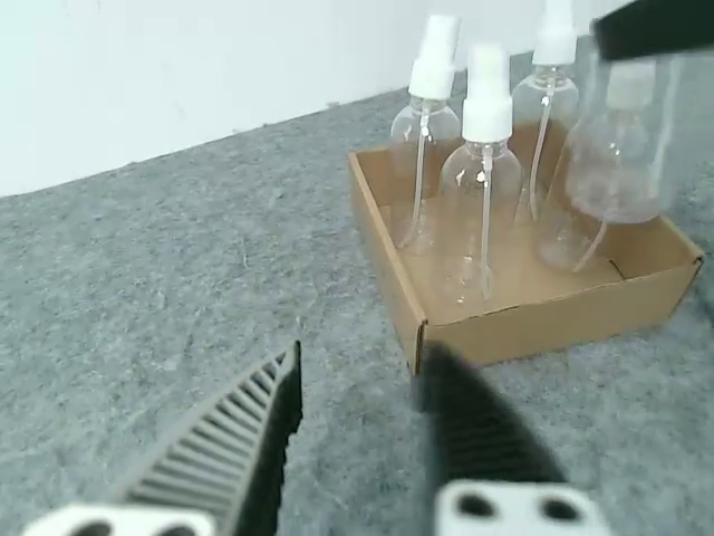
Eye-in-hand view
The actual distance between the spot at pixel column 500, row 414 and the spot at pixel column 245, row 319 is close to 21 centimeters.
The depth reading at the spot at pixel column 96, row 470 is 24 centimeters.
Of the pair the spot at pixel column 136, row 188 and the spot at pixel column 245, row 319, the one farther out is the spot at pixel column 136, row 188.
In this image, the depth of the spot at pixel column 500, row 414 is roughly 10 centimeters.
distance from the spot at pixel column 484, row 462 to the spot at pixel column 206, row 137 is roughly 42 centimeters
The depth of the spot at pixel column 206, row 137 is 45 centimeters.
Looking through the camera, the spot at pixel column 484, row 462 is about 9 centimeters away.
